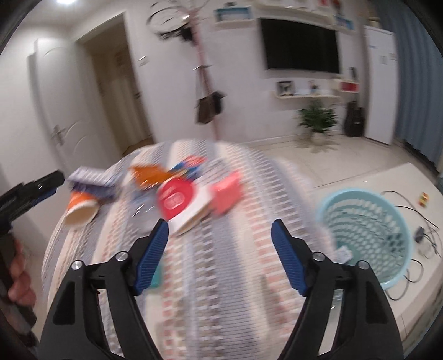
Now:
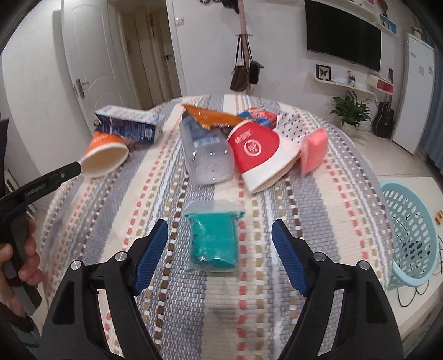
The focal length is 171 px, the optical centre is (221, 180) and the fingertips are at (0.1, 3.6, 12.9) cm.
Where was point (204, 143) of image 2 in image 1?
[138, 203]
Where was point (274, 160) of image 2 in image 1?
[189, 209]
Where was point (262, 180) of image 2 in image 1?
[179, 226]
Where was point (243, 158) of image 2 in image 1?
[166, 210]
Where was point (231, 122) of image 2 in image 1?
[162, 180]
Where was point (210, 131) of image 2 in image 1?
[146, 191]
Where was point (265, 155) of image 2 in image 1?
[183, 205]
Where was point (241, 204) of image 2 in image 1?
[169, 245]
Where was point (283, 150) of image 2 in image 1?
[197, 199]
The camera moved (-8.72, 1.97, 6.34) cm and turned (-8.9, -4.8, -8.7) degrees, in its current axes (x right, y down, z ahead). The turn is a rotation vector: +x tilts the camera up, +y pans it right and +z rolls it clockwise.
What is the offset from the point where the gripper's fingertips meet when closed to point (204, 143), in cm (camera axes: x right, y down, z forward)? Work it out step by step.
Match in image 1: (138, 203)
Lens distortion: too large to triangulate
Estimated depth ~ 18.2 cm
Right of the camera ~ -1.9 cm
Down from the camera ~ -4.1 cm
From the fingertips = (right, down, depth) - fingertips = (-1.9, -4.1, 18.2) - (0.1, 3.6, 12.9) = (-2.0, -7.7, 5.3) cm
Between the fingers? no
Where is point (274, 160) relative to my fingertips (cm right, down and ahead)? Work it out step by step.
Match in image 1: (189, 209)
Lens distortion: small
Corrected for the turn = (189, 209) rotated by (8.9, 4.8, 8.7) degrees = (202, 178)
Parallax in x = 202 - 274 = -72 px
Pixels from centre = 202 - 221 = -19 px
Depth = (focal length * move right - pixels from centre * move ahead) / parallax = (171 * (-8.72) - (-19) * 6.34) / (-72) = (-1491.12 - (-120.46)) / (-72) = -1370.66 / (-72) = 19.0 cm
Right of the camera ~ 6.1 cm
Down from the camera ~ -2.3 cm
From the fingertips = (right, down, depth) - fingertips = (6.1, -2.3, 19.0) - (0.1, 3.6, 12.9) = (6.0, -5.9, 6.1) cm
Between the fingers? no
